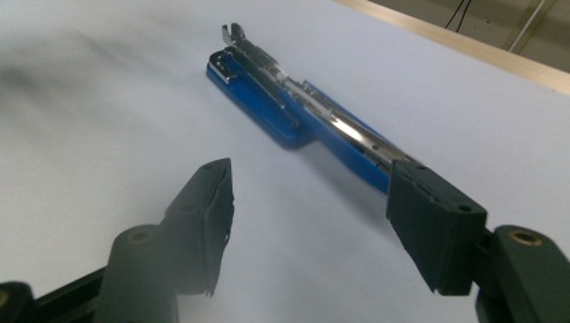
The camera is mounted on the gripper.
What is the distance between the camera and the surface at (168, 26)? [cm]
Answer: 34.1 centimeters from the camera.
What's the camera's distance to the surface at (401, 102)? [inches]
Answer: Looks like 10.2 inches.
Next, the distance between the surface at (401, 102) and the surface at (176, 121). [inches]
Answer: roughly 7.5 inches
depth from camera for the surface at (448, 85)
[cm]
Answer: About 28.1 centimeters.
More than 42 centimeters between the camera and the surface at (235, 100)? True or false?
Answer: False
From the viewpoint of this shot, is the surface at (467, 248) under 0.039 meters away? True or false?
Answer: False
